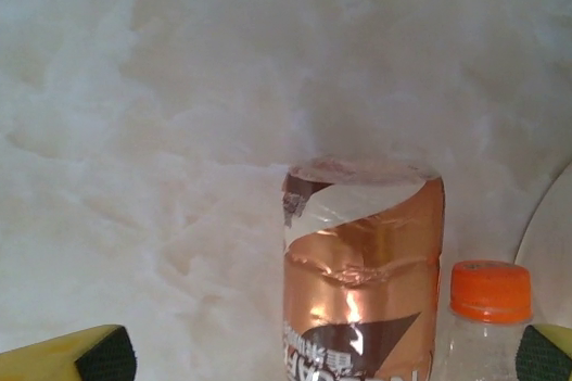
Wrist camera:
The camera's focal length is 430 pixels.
Input: If the picture were rotated 90 degrees clockwise, would the orange-cap bottle at (487, 294) appear below or above the brown bottle at (357, 290)?
Output: Below
Input: Tap the brown bottle at (357, 290) on its side farthest from the orange-cap bottle at (487, 294). Does it scoot left or right as the camera sees it?
Output: Right
